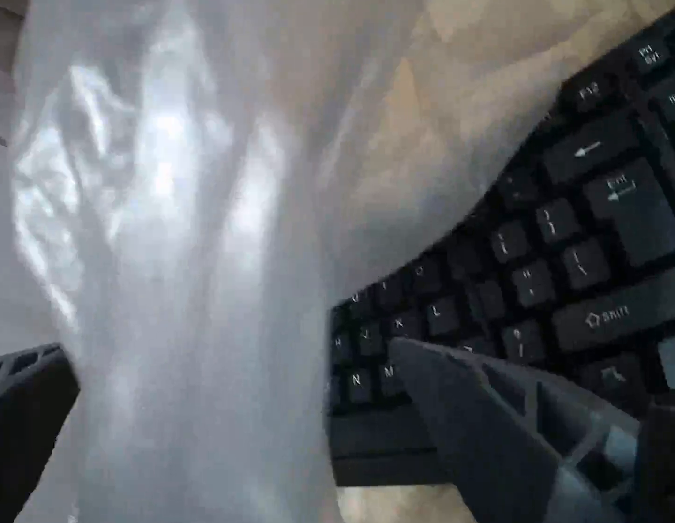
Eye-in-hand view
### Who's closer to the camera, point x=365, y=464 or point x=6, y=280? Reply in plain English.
It's point x=365, y=464.

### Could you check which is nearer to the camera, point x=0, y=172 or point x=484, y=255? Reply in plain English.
Point x=484, y=255, by the look of it.

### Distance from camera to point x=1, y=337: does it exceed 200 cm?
no

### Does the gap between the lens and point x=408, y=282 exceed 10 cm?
yes

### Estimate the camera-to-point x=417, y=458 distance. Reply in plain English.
It's 18.3 cm away.

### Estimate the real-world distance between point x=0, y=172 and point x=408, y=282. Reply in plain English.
Close to 149.4 cm.

